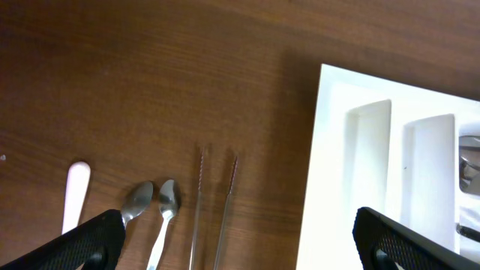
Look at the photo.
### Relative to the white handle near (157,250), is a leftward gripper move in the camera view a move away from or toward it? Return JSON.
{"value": "toward"}

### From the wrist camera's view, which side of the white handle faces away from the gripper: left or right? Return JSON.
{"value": "left"}

